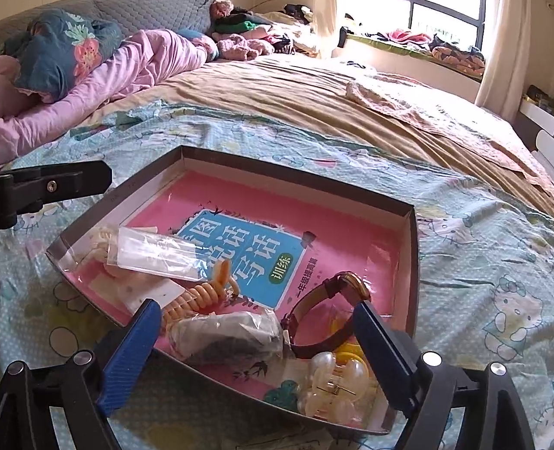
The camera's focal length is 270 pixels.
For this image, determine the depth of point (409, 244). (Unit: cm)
23.3cm

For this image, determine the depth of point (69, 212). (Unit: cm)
26.4cm

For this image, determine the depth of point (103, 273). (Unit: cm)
20.8cm

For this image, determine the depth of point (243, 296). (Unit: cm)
20.7cm

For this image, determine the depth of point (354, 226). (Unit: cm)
28.0cm

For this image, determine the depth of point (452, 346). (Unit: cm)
17.3cm

